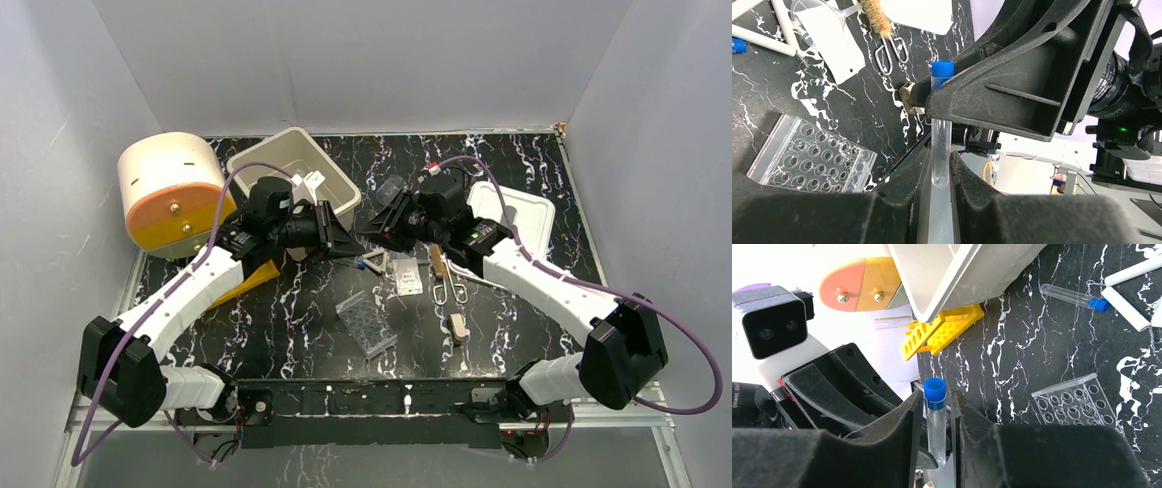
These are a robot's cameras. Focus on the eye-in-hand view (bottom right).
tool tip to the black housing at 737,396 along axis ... 2.1 cm
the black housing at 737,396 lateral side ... left
